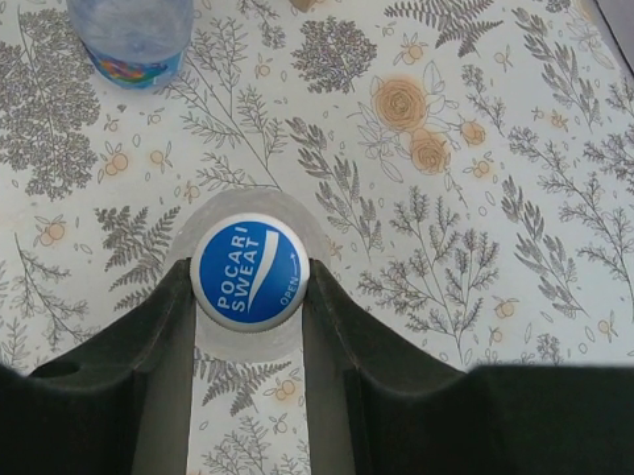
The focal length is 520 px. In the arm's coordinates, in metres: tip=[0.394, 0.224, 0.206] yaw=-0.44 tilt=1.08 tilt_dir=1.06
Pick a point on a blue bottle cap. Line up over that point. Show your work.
Blue bottle cap: at (249, 267)
Where the gripper would land: (252, 272)
Gap right in the picture ≈ -0.003 m
Gap up in the picture ≈ 0.000 m
Picture right, in the arm's axes = (cos(yaw), sin(yaw)) = (cos(-0.44), sin(-0.44)) = (0.905, -0.426)
Picture up, in the arm's axes = (-sin(yaw), cos(yaw)) = (0.426, 0.905)
Move = gap right × picture right + gap up × picture up = -0.003 × (0.905, -0.426) + 0.000 × (0.426, 0.905) = (-0.003, 0.001) m
Goal = tip + move = (0.394, 0.224) + (-0.003, 0.001) = (0.391, 0.225) m
Length of the move = √((-0.003)² + 0.001²) = 0.003 m
Lined up before moving (within 0.02 m)? 0.003 < 0.02, so yes
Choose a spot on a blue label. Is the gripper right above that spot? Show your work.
Blue label: at (127, 74)
Where the gripper would land: (252, 272)
Gap right in the picture ≈ -0.058 m
Gap up in the picture ≈ 0.126 m
Picture right, in the arm's axes = (cos(yaw), sin(yaw)) = (cos(-0.44), sin(-0.44)) = (0.905, -0.426)
Picture up, in the arm's axes = (-sin(yaw), cos(yaw)) = (0.426, 0.905)
Move = gap right × picture right + gap up × picture up = -0.058 × (0.905, -0.426) + 0.126 × (0.426, 0.905) = (0.001, 0.139) m
Goal = tip + move = (0.394, 0.224) + (0.001, 0.139) = (0.395, 0.363) m
Length of the move = √(0.001² + 0.139²) = 0.139 m
Lined up (within 0.02 m)? 0.139 ≥ 0.02, so no
